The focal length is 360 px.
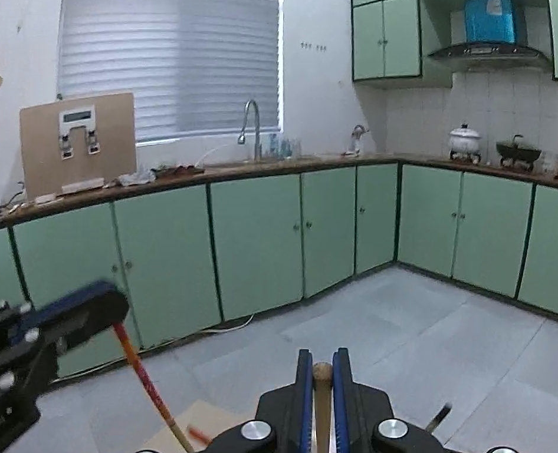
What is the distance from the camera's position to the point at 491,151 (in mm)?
2161

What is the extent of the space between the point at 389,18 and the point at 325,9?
0.464m

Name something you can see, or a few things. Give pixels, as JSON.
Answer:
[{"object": "tan chopstick", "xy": [322, 431]}]

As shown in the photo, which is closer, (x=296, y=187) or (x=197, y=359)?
(x=197, y=359)

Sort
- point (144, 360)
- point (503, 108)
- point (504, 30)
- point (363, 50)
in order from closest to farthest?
point (144, 360) < point (504, 30) < point (503, 108) < point (363, 50)

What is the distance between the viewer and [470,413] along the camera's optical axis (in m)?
1.011

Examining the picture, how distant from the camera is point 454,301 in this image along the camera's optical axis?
185.3 cm

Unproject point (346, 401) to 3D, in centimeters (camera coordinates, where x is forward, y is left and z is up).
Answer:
(8.1, -1.6, -4.3)

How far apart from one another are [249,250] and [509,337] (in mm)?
1329

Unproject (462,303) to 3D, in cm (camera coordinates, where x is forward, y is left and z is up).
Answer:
(182.9, -102.8, -41.8)

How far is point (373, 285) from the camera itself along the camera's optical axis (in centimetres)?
212.9

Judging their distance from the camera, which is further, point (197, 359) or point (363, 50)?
point (363, 50)

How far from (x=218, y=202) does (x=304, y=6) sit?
1.626 meters

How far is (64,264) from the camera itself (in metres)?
1.211

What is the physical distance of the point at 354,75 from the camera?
2541mm

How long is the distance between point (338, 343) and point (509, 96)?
6.378 feet

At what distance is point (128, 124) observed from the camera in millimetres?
1455

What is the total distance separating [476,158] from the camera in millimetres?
2032
